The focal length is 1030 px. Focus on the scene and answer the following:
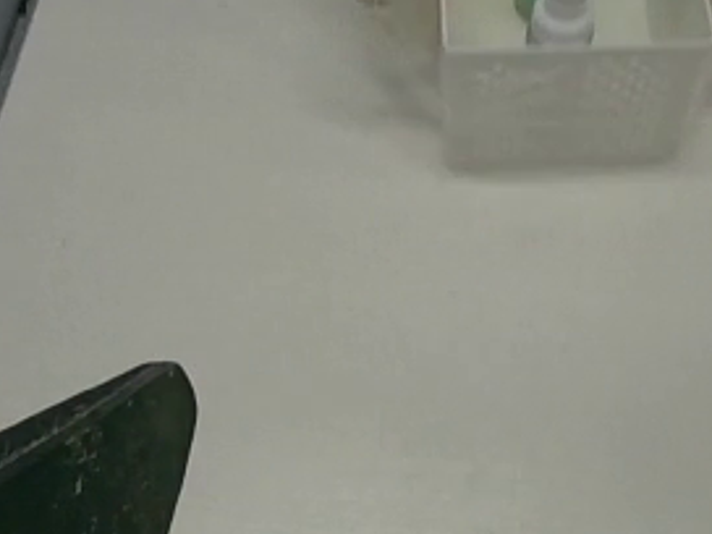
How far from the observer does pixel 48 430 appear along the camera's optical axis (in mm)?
119

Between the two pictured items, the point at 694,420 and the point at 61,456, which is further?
the point at 694,420

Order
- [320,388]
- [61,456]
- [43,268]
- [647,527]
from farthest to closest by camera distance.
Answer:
[43,268] → [320,388] → [647,527] → [61,456]

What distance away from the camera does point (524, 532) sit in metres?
0.440

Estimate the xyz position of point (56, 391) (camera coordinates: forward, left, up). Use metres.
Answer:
(0.491, 0.133, -0.056)

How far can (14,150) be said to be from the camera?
1.792 ft

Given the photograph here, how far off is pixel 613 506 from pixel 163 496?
333 millimetres

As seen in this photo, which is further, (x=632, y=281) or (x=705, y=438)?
(x=632, y=281)

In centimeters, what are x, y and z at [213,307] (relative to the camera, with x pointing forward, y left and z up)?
(49.9, 6.5, -1.9)

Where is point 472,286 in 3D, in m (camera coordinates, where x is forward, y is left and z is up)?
(0.489, -0.057, -0.009)

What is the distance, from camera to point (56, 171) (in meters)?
0.539

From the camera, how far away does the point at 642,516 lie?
1.432ft

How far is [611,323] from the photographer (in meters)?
0.474

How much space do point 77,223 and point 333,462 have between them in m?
0.176

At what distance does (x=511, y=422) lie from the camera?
461 mm

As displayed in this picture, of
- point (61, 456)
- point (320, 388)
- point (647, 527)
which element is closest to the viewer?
point (61, 456)

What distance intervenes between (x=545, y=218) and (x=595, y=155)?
0.131ft

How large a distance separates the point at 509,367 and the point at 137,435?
350 mm

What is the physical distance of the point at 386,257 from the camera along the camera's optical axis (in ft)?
1.643

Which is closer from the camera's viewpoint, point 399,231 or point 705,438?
point 705,438

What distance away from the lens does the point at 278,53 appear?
555 mm

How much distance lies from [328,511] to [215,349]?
0.306ft

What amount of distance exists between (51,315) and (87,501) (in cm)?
39.9
